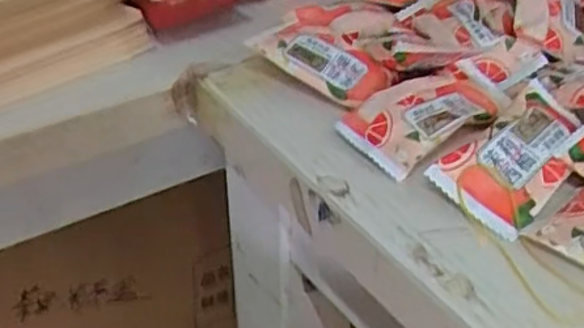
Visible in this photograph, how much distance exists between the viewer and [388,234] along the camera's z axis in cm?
26.2

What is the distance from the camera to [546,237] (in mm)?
254

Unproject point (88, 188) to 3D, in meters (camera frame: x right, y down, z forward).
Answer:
(-0.099, 0.012, 0.356)

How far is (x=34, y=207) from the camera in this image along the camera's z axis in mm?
344

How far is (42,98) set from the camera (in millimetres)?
329

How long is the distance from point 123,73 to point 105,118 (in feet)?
0.103

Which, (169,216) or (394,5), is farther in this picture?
(169,216)

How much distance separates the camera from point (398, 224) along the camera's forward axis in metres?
0.265

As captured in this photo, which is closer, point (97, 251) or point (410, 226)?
point (410, 226)

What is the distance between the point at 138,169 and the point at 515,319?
0.206m

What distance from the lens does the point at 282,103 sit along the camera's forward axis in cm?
33.0

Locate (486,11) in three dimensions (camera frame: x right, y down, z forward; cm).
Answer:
(9.7, -7.6, 36.9)

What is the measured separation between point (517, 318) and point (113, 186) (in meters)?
0.213

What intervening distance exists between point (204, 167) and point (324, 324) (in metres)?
0.108

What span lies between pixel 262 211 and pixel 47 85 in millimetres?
116

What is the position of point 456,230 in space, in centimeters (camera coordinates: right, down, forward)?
(5.8, 2.4, 26.1)

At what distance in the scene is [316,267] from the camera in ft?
1.152

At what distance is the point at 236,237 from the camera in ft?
1.296

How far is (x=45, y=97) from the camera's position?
0.330m

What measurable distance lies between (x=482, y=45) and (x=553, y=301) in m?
0.134

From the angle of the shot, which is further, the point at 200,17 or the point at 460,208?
the point at 200,17

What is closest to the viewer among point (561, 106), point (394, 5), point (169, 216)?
point (561, 106)

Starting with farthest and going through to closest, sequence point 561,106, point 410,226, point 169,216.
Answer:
point 169,216 → point 561,106 → point 410,226
